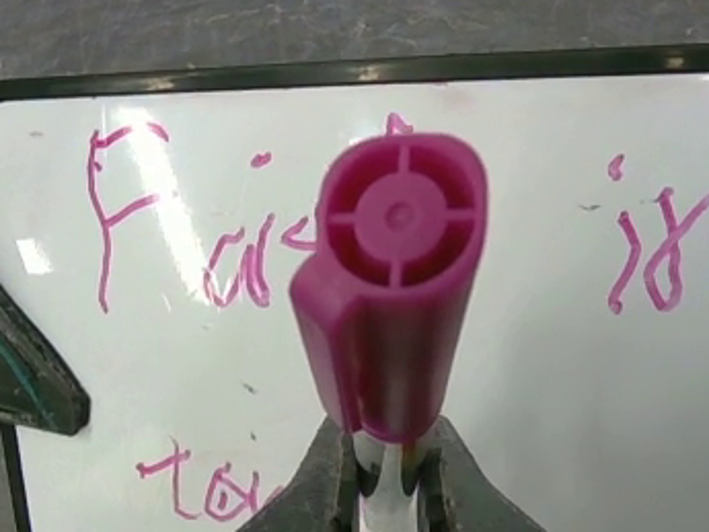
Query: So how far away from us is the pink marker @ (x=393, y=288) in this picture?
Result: 6.3 cm
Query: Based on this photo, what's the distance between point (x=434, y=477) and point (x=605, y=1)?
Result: 32.8 cm
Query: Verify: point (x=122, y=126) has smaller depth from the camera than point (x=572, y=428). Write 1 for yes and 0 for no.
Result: 0
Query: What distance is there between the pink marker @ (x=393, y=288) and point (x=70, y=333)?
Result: 19.4 cm
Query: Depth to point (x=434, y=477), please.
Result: 11.1 cm
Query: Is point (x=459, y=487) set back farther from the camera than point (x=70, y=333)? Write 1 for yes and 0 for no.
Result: 0
